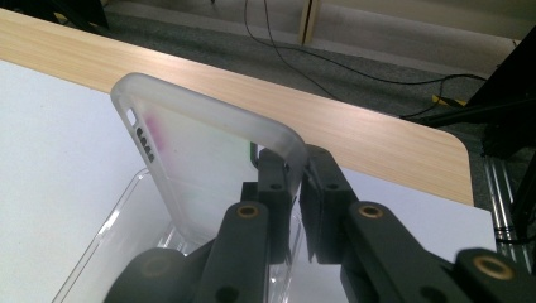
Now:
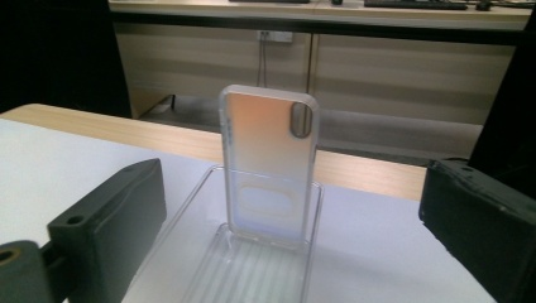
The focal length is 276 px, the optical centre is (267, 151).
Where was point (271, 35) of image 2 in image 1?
out of view
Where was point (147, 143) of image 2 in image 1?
[88, 69]
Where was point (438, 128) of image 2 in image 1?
[458, 36]
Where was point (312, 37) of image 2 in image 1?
out of view
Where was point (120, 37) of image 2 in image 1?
out of view
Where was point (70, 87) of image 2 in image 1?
out of view
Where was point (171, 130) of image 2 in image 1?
[121, 49]
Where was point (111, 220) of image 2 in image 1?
on the gripper
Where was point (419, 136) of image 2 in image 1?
[434, 45]
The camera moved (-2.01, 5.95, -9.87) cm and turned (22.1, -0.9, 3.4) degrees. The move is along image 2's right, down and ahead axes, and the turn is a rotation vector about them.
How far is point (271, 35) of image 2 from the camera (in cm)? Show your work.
Same point in image 1: out of view, so can't triangulate
Depth ≈ 131.4 cm
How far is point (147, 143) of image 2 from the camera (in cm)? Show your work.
Same point in image 1: (88, 69)
Lens distortion: small
With the camera's turn undone = (88, 69) rotated by (-22.1, 0.9, -3.4) degrees = (98, 188)
Shift in x = 98 − 147 = -49 px
Pixels from centre = 98 − 267 = -169 px
Depth = (focal length × move right − pixels from centre × move ahead) / shift = (276 × (-2.01) − (-169) × (-9.87)) / (-49) = (-554.76 − 1668.03) / (-49) = -2222.79 / (-49) = 45.4 cm
